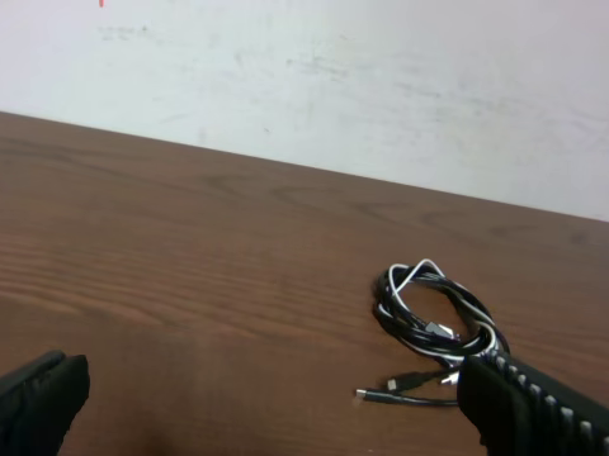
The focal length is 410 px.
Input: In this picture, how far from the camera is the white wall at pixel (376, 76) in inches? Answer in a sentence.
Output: That's 22.0 in.
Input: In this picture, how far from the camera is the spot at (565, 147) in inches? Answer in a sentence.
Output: That's 25.0 in.
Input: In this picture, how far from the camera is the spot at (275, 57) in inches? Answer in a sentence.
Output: That's 21.1 in.
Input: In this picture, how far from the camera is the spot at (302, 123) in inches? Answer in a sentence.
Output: That's 23.0 in.
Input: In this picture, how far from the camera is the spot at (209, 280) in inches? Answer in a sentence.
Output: That's 14.2 in.
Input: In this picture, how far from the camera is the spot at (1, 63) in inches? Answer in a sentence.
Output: That's 20.2 in.
